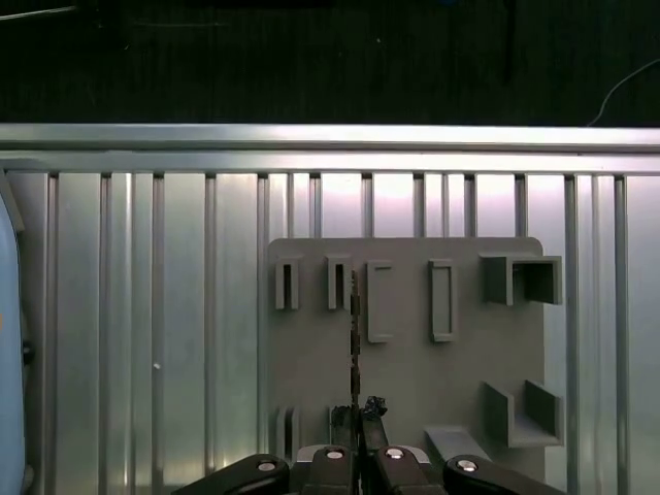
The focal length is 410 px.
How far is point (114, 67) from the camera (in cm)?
110.2
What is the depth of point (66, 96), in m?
1.096
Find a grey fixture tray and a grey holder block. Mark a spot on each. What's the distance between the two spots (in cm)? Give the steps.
Grey fixture tray: pixel (452, 308), depth ≈ 29.3 cm
Grey holder block: pixel (534, 425), depth ≈ 28.7 cm
Offset across the image ≈ 10.0 cm
Depth offset = 29.3 - 28.7 = 0.6 cm
Straight-line distance = sqrt(offset across the image^2 + depth offset^2) = sqrt(10.0^2 + 0.6^2) = 10.0 cm
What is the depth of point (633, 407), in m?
0.314
